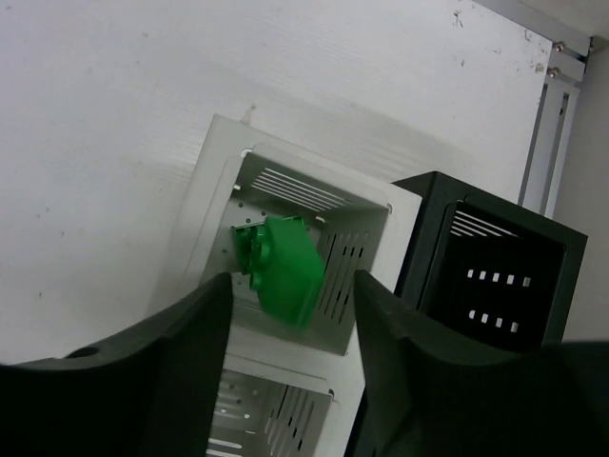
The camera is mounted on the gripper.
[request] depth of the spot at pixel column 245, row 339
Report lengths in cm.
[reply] Its depth is about 16.3 cm.
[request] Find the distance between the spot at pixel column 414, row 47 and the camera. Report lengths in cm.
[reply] The spot at pixel column 414, row 47 sits about 33.3 cm away.
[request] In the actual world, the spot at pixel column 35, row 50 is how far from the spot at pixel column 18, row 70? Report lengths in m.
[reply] They're about 0.018 m apart.
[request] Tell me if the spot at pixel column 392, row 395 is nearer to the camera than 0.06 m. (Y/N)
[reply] N
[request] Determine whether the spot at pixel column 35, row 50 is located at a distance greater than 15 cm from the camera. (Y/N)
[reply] Y
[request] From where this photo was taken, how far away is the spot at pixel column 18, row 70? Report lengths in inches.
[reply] The depth is 10.0 in.
